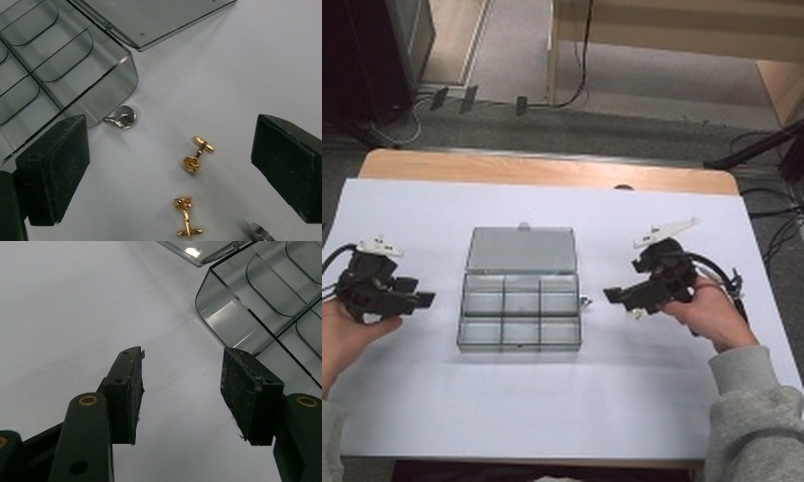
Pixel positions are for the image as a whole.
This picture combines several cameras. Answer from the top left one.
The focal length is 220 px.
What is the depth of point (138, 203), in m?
0.153
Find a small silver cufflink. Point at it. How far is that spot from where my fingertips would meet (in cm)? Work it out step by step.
Where the fingertips would meet: at (175, 133), depth ≈ 11.2 cm
Small silver cufflink: at (122, 119), depth ≈ 17.6 cm
Ahead = object depth - fingertip depth = 17.6 - 11.2 = 6.4 cm
Right of the fingertips ≈ -3.8 cm
Down from the fingertips ≈ -0.7 cm
Total distance = √(ahead² + right² + down²) = √(6.4² + (-3.8)² + (-0.7)²) = 7.5 cm
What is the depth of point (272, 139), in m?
0.080
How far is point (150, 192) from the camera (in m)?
0.155
